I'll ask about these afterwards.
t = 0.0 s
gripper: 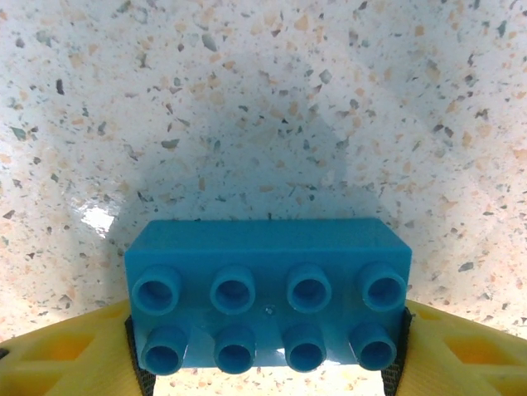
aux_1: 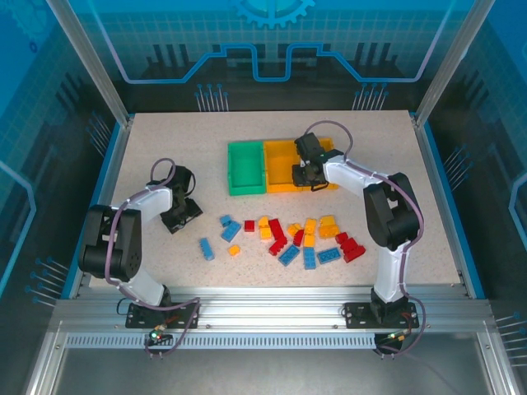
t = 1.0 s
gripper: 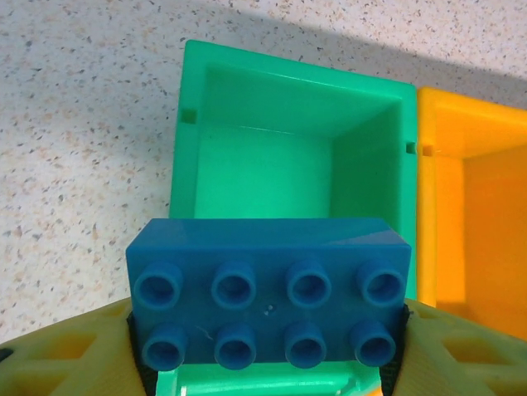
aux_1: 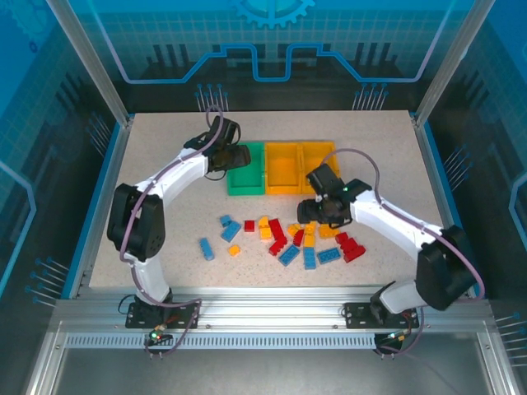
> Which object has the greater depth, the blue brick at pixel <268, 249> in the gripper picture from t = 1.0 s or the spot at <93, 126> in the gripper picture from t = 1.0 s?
The spot at <93, 126> in the gripper picture from t = 1.0 s.
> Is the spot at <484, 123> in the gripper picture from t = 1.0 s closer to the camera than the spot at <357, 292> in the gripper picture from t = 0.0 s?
No.
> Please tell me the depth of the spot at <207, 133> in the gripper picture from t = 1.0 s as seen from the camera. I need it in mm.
215 millimetres.
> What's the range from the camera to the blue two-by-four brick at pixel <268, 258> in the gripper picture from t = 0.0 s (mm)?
72 millimetres.
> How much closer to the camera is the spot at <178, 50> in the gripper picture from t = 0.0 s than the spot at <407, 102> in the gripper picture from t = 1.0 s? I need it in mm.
94 millimetres.
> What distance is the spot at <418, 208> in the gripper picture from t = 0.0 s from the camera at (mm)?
89 millimetres.
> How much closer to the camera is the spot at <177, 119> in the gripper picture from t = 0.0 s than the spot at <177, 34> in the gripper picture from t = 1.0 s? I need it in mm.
139 millimetres.
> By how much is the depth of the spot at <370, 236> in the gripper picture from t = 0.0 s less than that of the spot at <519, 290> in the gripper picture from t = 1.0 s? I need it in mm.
145 millimetres.
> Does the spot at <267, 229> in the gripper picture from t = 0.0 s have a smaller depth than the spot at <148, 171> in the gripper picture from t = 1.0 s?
Yes.
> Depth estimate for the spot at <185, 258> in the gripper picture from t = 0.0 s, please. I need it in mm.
71 millimetres.
